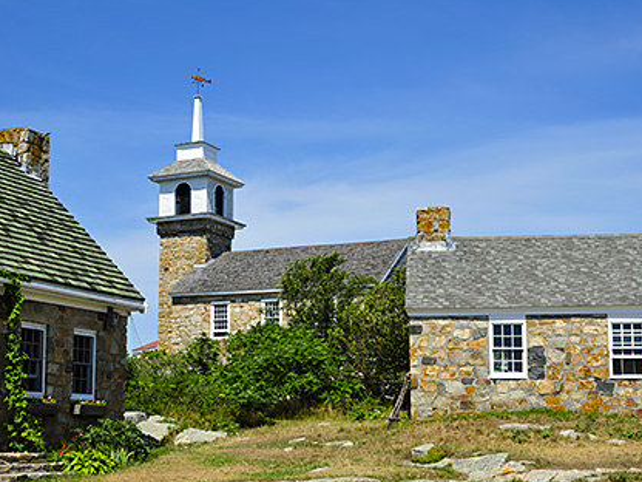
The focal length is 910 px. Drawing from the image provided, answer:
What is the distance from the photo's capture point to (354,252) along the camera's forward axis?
40.6 metres

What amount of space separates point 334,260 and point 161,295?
12413 mm

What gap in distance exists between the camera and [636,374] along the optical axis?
2295 centimetres

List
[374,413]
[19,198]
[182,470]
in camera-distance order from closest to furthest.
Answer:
[182,470], [19,198], [374,413]

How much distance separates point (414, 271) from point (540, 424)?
6.42m

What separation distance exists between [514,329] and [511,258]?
3.43 metres

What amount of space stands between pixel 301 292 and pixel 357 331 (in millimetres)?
5888

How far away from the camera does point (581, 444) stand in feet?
59.4

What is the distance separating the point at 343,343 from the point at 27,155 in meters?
11.2

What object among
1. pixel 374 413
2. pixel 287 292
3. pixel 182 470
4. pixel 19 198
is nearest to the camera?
pixel 182 470

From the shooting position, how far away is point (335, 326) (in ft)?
98.4

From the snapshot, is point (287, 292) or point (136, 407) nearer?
point (136, 407)

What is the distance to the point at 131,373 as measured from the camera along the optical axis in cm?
2847

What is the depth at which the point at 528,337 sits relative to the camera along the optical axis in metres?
23.3

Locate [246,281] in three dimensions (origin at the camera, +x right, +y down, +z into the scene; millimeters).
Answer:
(-3222, 1764, 39293)

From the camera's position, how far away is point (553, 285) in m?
24.5

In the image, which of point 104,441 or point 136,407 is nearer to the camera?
point 104,441

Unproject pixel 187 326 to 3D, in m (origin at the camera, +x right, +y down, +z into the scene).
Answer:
(-5.86, 3.76, 40.00)

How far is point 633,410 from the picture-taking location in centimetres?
2282

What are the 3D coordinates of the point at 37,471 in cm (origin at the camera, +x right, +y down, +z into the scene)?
(-477, 388, 1526)

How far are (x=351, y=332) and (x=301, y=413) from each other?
3.27m

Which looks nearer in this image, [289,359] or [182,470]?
[182,470]

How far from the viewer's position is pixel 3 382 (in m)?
15.7
